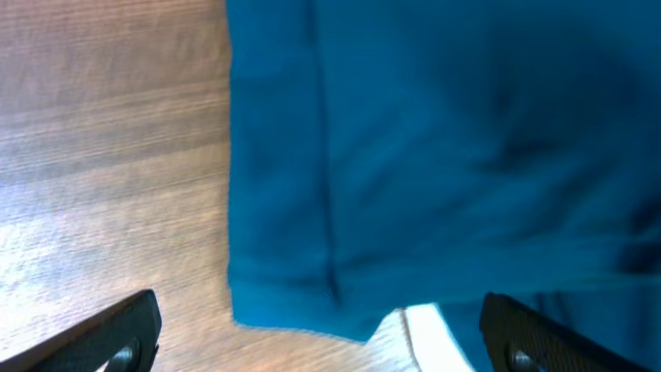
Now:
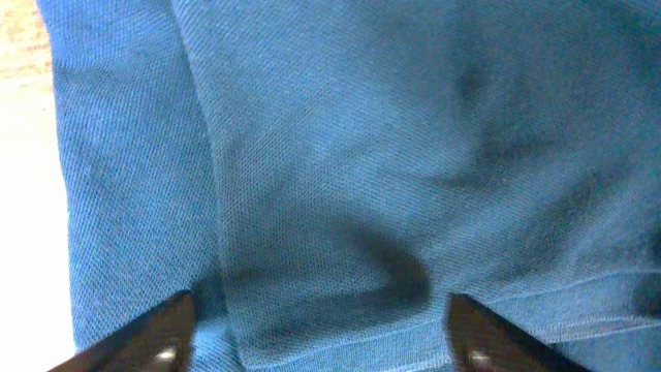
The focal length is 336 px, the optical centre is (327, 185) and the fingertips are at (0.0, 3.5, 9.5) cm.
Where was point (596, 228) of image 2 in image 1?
[591, 205]
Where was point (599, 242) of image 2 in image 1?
[591, 216]
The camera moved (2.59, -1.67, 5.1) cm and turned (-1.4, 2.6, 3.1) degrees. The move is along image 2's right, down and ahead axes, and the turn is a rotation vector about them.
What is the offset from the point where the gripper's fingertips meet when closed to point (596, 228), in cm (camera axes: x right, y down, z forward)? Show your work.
Same point in image 1: (591, 205)
Lens distortion: small
With the camera's turn undone = (591, 205) rotated by (1.4, -2.6, -3.1) degrees = (567, 183)
Shift in y = 183 - 228 = -45 px
Pixels from centre = 183 - 185 = -2 px
Depth = (focal length × move down - pixels from centre × move ahead) / shift = (336 × (-1.67) - (-2) × 5.1) / (-45) = (-561.12 - (-10.2)) / (-45) = -550.92 / (-45) = 12.2 cm
Right of the camera = (x - centre x) × depth / focal length = (596 - 327) × 12.2 / 336 = 9.8 cm
Down from the camera = (y - centre y) × depth / focal length = (228 - 185) × 12.2 / 336 = 1.6 cm
Offset = (right, down, depth) - fingertips = (9.8, 1.6, 12.2) - (0.0, 3.5, 9.5) = (9.8, -1.9, 2.7) cm
Between the fingers? no
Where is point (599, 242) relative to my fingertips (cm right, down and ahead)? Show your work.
Same point in image 1: (591, 216)
Lens distortion: small
With the camera's turn undone = (591, 216) rotated by (1.4, -2.6, -3.1) degrees = (568, 193)
Shift in y = 193 - 242 = -49 px
Pixels from centre = 193 - 185 = 8 px
Depth = (focal length × move down - pixels from centre × move ahead) / shift = (336 × (-1.67) - 8 × 5.1) / (-49) = (-561.12 - 40.8) / (-49) = -601.92 / (-49) = 12.3 cm
Right of the camera = (x - centre x) × depth / focal length = (599 - 327) × 12.3 / 336 = 10.0 cm
Down from the camera = (y - centre y) × depth / focal length = (242 - 185) × 12.3 / 336 = 2.1 cm
Offset = (right, down, depth) - fingertips = (10.0, 2.1, 12.3) - (0.0, 3.5, 9.5) = (10.0, -1.4, 2.8) cm
Between the fingers? no
